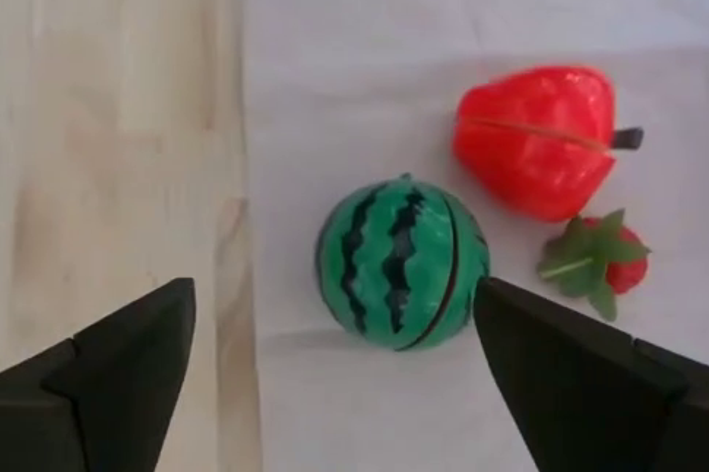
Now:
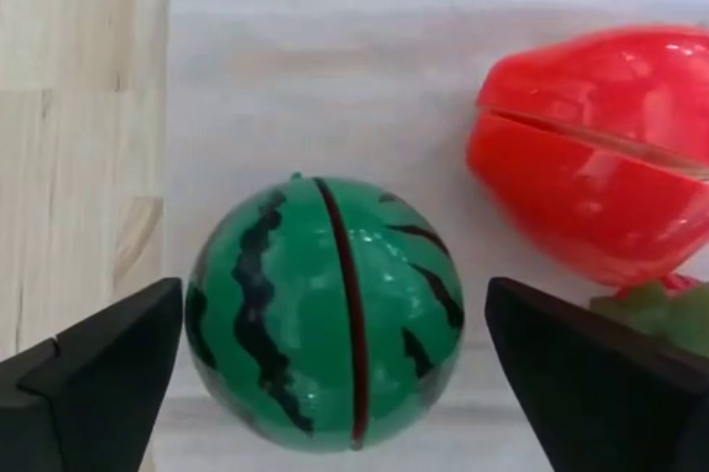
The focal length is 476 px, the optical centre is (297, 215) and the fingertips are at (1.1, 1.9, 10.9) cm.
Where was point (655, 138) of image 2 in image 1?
[562, 129]
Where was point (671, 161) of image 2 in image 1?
[573, 141]
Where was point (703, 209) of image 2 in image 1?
[593, 167]
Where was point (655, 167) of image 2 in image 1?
[564, 145]
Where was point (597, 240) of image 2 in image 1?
[537, 192]
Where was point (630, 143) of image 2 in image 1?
[550, 133]
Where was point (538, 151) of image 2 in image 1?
[498, 141]
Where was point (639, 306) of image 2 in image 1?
[572, 238]
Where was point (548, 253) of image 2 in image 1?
[511, 208]
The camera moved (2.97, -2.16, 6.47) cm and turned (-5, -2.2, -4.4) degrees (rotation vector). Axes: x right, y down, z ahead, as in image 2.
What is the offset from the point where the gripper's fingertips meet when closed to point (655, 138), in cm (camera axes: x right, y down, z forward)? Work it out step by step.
In image 1: (562, 129)
Lens distortion: small
Without the rotation = (562, 129) rotated by (5, 2.2, 4.4) degrees = (599, 105)
Disparity in x = 599 - 655 = -56 px
Pixels from centre = 599 - 297 = 302 px
Depth = (focal length · move right - pixels from centre · move ahead) / disparity = (476 · 2.97 - 302 · 6.47) / (-56) = (1413.72 - 1953.94) / (-56) = -540.22 / (-56) = 9.6 cm
Right of the camera = (x - centre x) · depth / focal length = (655 - 297) · 9.6 / 476 = 7.2 cm
Down from the camera = (y - centre y) · depth / focal length = (138 - 215) · 9.6 / 476 = -1.6 cm
Offset = (right, down, depth) - fingertips = (7.2, -1.6, 9.6) - (1.1, 1.9, 10.9) = (6.1, -3.5, -1.3) cm
Would the fingertips close on that exact spot? no
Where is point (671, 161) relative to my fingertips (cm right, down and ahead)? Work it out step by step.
In image 1: (573, 141)
Lens distortion: small
Without the rotation = (573, 141) rotated by (5, 2.2, 4.4) degrees = (609, 119)
Disparity in x = 609 - 671 = -62 px
Pixels from centre = 609 - 297 = 312 px
Depth = (focal length · move right - pixels from centre · move ahead) / disparity = (476 · 2.97 - 312 · 6.47) / (-62) = (1413.72 - 2018.64) / (-62) = -604.92 / (-62) = 9.8 cm
Right of the camera = (x - centre x) · depth / focal length = (671 - 297) · 9.8 / 476 = 7.7 cm
Down from the camera = (y - centre y) · depth / focal length = (161 - 215) · 9.8 / 476 = -1.1 cm
Offset = (right, down, depth) - fingertips = (7.7, -1.1, 9.8) - (1.1, 1.9, 10.9) = (6.6, -3.0, -1.1) cm
Would the fingertips close on that exact spot? no
